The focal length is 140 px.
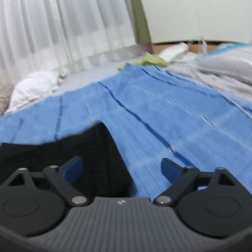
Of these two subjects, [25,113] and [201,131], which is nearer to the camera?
[201,131]

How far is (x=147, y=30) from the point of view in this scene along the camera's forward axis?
4.304 ft

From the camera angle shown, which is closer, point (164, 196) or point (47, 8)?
point (164, 196)

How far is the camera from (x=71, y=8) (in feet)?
3.559

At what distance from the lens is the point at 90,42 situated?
1.364 meters

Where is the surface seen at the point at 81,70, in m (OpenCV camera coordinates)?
(-0.516, -0.643, 1.534)

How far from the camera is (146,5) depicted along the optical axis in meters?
1.079

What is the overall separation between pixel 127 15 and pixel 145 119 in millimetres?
1567

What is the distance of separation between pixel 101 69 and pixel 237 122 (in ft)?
4.095

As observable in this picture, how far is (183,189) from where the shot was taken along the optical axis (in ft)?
0.215

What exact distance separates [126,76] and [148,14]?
1073 mm

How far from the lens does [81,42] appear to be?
4.393 ft

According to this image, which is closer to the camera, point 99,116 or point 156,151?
point 156,151

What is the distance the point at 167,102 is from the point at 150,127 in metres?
0.115

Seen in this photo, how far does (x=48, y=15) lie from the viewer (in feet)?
3.438

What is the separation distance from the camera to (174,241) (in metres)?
0.034

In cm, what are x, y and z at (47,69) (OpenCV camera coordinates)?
(-87.4, -62.0, 135.8)
